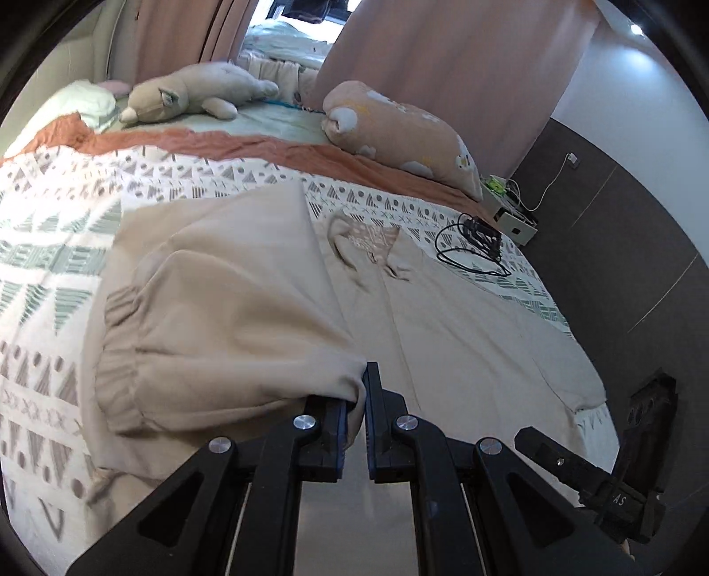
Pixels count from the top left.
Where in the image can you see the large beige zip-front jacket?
(443,310)

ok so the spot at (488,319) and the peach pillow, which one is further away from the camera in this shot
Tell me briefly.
The peach pillow is farther.

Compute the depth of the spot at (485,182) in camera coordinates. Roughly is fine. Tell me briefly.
I'd say 135 cm.

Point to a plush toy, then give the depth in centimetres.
(195,93), 57 cm

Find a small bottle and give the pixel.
There isn't a small bottle in this view.

